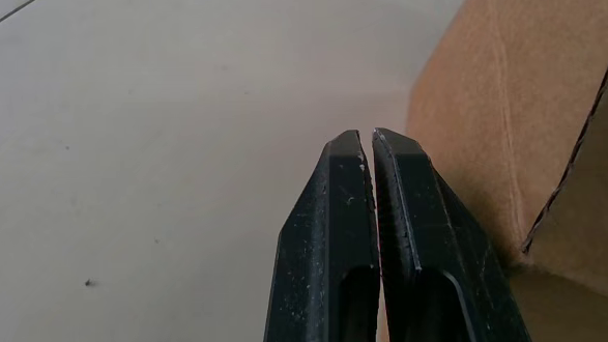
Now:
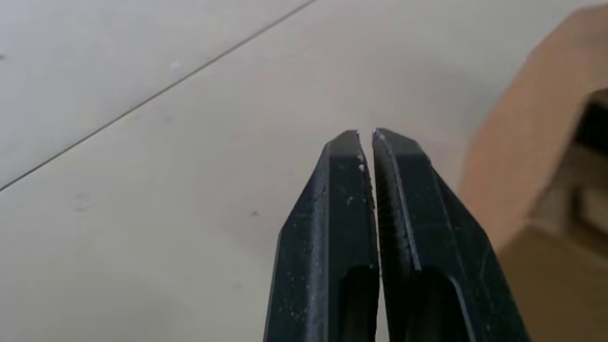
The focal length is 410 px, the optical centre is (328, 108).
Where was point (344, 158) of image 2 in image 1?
on the gripper
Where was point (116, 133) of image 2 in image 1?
out of view
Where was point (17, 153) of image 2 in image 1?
out of view
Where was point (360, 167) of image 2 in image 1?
on the gripper
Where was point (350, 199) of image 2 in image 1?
on the gripper
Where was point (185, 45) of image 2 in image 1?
out of view
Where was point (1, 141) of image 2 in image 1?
out of view
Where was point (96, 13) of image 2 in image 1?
out of view
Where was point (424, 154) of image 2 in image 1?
on the gripper
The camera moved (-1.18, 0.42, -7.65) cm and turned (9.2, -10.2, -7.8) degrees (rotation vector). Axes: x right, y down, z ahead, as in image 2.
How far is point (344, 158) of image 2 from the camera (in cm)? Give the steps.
Match in image 1: it moves with the camera, so can't triangulate
Depth: about 7.6 cm
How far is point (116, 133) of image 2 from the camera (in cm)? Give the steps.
Match in image 1: out of view, so can't triangulate
Depth: about 18.3 cm
